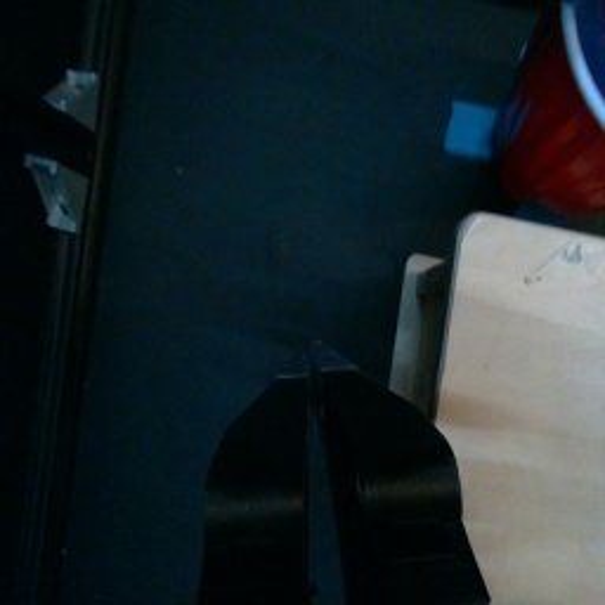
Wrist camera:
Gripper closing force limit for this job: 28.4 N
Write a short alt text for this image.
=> A black gripper over a dark surface beside a light wooden object and a red container.
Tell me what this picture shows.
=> It's a dim view past a dark gripper onto a dark surface, with a pale wooden object on the right and part of a red container with a light rim in the upper right corner.
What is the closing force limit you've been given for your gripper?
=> 28.4 N
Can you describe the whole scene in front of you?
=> Your dark gripper reaches up from the bottom of the view over a dark, bluish surface. To the right is a pale wooden object with a flat top, and beyond it are a red container with a blue inside and a small piece of something blue. Along the left side runs a dark edge with two small greyish pieces near the top.
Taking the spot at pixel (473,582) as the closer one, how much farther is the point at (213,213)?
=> 0.246 m
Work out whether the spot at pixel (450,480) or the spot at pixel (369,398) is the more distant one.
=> the spot at pixel (369,398)
